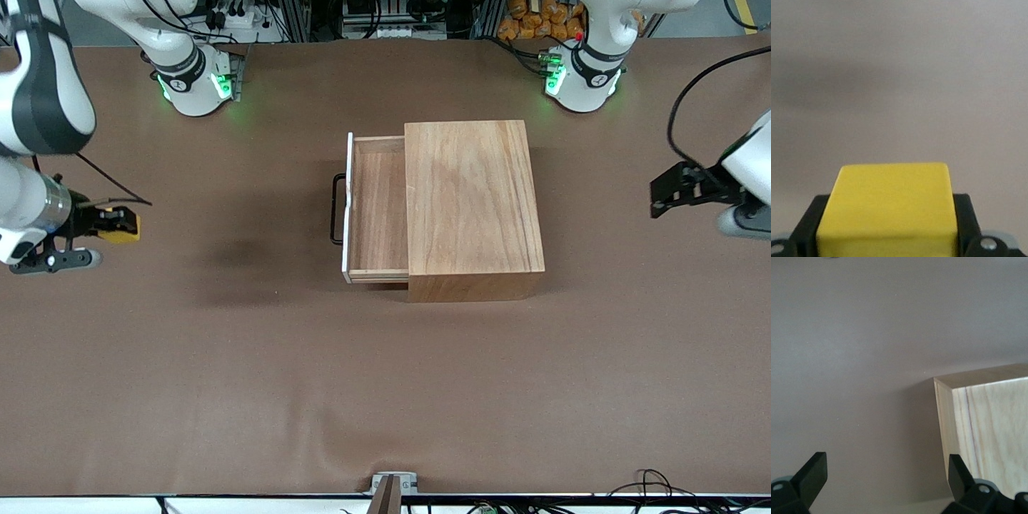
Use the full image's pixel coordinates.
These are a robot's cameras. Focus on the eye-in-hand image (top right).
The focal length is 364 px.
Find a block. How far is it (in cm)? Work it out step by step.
Location: (887, 228)
Edges: (817, 232), (958, 232)
Size in pixels = 958 − 817 = 141 px
True size ≈ 5.1 cm
Distance = focal length × true size ÷ size in pixels = 364 × 5.1 ÷ 141 = 13.2 cm
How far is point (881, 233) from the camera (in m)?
0.14
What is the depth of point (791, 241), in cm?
11.8
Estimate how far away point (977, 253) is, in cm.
10.9
